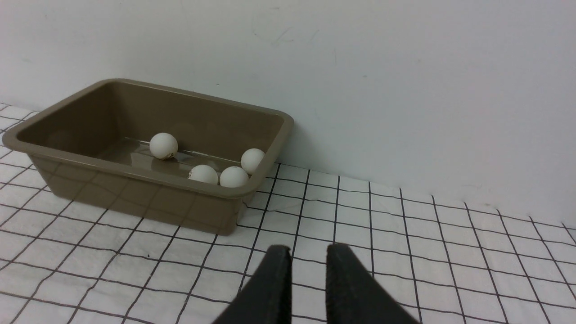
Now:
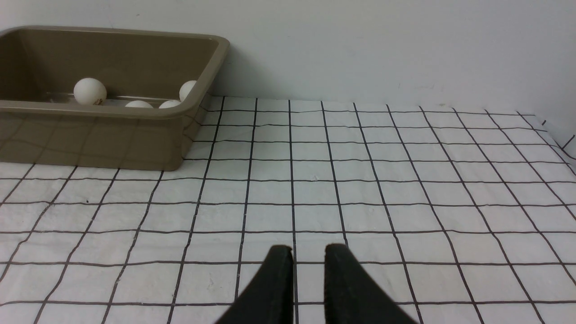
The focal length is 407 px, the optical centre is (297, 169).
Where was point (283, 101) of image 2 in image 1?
[333, 177]
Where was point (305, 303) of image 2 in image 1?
out of view
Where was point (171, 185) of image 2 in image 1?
[222, 251]
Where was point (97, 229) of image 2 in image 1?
[154, 286]
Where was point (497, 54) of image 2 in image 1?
[548, 167]
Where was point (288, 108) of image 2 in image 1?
[337, 185]
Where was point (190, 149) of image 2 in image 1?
[244, 215]
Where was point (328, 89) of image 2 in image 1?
[378, 172]
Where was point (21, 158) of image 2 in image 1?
[97, 202]
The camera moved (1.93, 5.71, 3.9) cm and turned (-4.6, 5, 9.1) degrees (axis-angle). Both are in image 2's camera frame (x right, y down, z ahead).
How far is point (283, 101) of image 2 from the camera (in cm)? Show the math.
In image 1: (333, 177)
Lens distortion: small
Without the rotation = (333, 177) rotated by (4.6, -5, -9.1) degrees = (296, 141)
Shift in y = 141 - 101 = 40 px
Pixels from centre = 141 - 169 = -28 px
Depth = (focal length * move down - pixels from centre * move ahead) / shift = (407 * 5.71 - (-28) * 3.9) / 40 = (2323.97 - (-109.2)) / 40 = 2433.17 / 40 = 60.8 cm
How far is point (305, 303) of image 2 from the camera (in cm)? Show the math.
In image 1: out of view, so can't triangulate
Estimated depth: about 32.3 cm
